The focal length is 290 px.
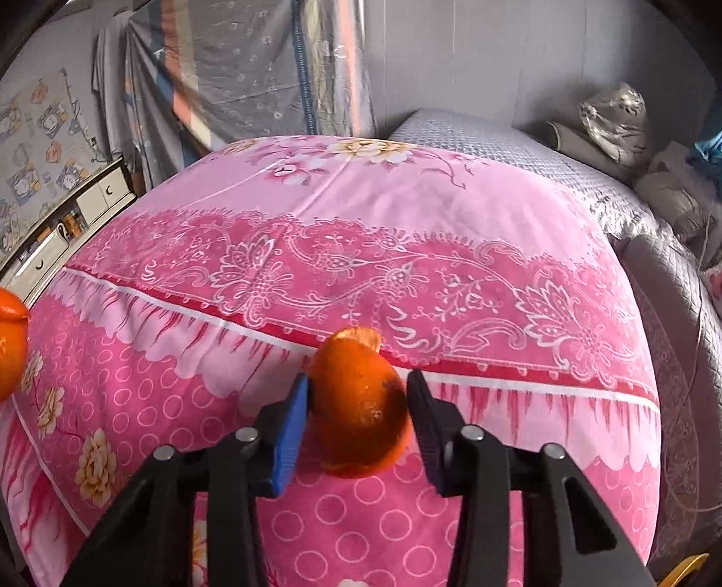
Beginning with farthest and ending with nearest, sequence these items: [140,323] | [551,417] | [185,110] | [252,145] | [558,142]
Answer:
[185,110] > [558,142] > [252,145] > [140,323] > [551,417]

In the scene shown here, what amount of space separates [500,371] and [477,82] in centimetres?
179.0

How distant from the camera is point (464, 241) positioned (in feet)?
0.736

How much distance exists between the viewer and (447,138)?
0.883 meters

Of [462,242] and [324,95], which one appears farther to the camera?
[324,95]

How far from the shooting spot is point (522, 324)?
16.1cm

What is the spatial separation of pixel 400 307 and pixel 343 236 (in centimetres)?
8.9

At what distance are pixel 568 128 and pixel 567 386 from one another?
173.2 cm

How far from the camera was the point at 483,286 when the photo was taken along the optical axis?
0.613 feet

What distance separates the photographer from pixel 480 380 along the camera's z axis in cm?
13.9

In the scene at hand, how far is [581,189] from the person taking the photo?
730mm

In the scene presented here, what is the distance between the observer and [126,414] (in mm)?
119

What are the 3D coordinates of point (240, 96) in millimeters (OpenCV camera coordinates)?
(-618, -1040, 1125)

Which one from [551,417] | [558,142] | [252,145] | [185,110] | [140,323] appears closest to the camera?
[551,417]

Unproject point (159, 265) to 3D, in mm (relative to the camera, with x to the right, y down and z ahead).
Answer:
(-190, -29, 220)

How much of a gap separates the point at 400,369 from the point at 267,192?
0.255 m

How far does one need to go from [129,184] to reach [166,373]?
8.387ft

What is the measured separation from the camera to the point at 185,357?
15.4 centimetres

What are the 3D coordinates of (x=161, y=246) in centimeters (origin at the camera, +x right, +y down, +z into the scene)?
(-20.8, -5.2, 24.3)

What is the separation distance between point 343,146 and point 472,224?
0.866 ft

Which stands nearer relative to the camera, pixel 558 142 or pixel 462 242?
pixel 462 242

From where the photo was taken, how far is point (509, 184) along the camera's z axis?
31.1cm

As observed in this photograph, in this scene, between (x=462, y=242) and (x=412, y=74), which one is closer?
(x=462, y=242)
